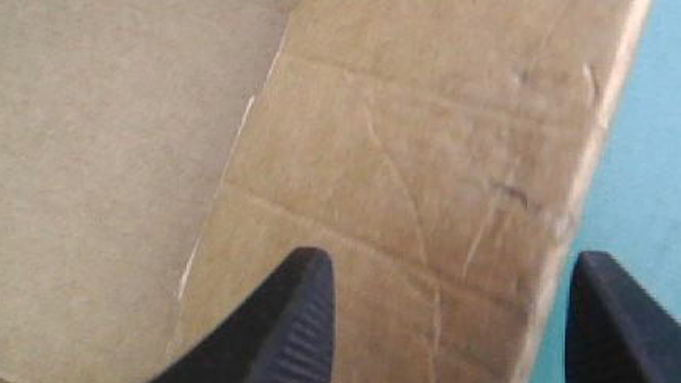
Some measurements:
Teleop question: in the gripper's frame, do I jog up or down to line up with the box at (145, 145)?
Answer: down
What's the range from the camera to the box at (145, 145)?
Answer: approximately 10.2 in
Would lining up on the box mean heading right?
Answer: nope
